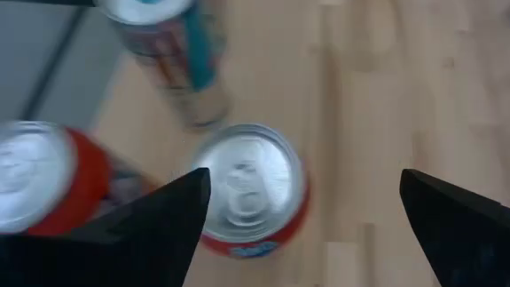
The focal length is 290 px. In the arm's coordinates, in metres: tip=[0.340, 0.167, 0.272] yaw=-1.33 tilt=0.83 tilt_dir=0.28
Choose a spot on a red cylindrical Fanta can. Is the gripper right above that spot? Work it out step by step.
Red cylindrical Fanta can: pixel (66, 183)
Going straight down, the gripper lands at: (302, 253)
Gap right in the image: about -0.113 m
Gap up in the image: about 0.007 m
Image right, in the arm's axes = (cos(yaw), sin(yaw)) = (cos(-1.33), sin(-1.33)) = (0.238, -0.971)
Image up, in the arm's axes = (-sin(yaw), cos(yaw)) = (0.971, 0.238)
Move = gap right * image right + gap up * image up = -0.113 * (0.238, -0.971) + 0.007 * (0.971, 0.238) = (-0.020, 0.111) m
New position = tip + move = (0.340, 0.167) + (-0.020, 0.111) = (0.320, 0.278) m
Distance to move = sqrt((-0.020)^2 + 0.111^2) = 0.113 m
Lined up (within 0.02 m)? 0.113 >= 0.02, so no
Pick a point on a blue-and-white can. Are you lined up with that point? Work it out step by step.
Blue-and-white can: pixel (148, 1)
Going straight down, the gripper lands at: (302, 253)
Gap right in the image: about -0.084 m
Gap up in the image: about 0.101 m
Image right, in the arm's axes = (cos(yaw), sin(yaw)) = (cos(-1.33), sin(-1.33)) = (0.238, -0.971)
Image up, in the arm's axes = (-sin(yaw), cos(yaw)) = (0.971, 0.238)
Move = gap right * image right + gap up * image up = -0.084 * (0.238, -0.971) + 0.101 * (0.971, 0.238) = (0.078, 0.106) m
New position = tip + move = (0.340, 0.167) + (0.078, 0.106) = (0.418, 0.273) m
Distance to move = sqrt(0.078^2 + 0.106^2) = 0.132 m
Lined up (within 0.02 m)? 0.132 >= 0.02, so no
